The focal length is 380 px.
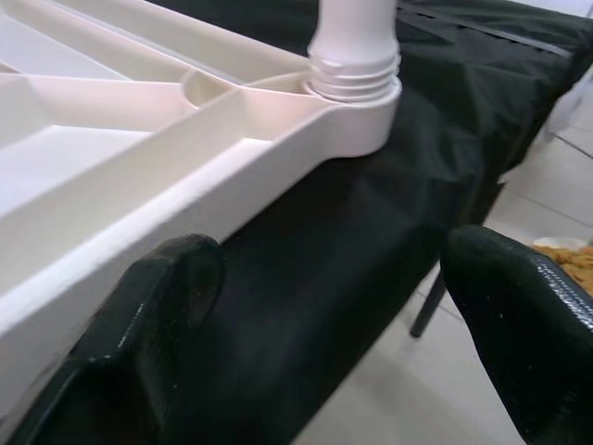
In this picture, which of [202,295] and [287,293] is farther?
[287,293]

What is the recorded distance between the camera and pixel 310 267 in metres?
0.161

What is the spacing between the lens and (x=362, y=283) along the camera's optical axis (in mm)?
161

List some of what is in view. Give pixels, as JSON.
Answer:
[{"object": "threaded leg socket", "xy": [354, 79]}]

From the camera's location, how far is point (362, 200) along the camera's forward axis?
187 millimetres

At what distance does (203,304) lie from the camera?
0.088 meters

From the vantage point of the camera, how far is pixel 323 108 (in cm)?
18.6

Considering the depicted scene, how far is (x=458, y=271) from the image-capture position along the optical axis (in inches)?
3.59

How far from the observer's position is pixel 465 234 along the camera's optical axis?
9.2 centimetres

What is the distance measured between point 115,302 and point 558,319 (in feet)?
0.244

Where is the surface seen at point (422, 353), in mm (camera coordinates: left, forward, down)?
(-281, 856, 301)

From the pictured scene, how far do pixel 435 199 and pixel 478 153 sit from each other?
5.9 centimetres

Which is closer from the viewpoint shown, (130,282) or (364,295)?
(130,282)

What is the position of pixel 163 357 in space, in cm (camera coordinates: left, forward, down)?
(2.4, 6.7, 2.4)

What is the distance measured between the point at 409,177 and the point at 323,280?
0.081 m

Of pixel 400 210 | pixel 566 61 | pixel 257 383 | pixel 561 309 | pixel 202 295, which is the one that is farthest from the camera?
pixel 566 61

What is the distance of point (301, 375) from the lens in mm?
136

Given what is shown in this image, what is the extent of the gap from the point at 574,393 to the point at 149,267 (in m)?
0.077
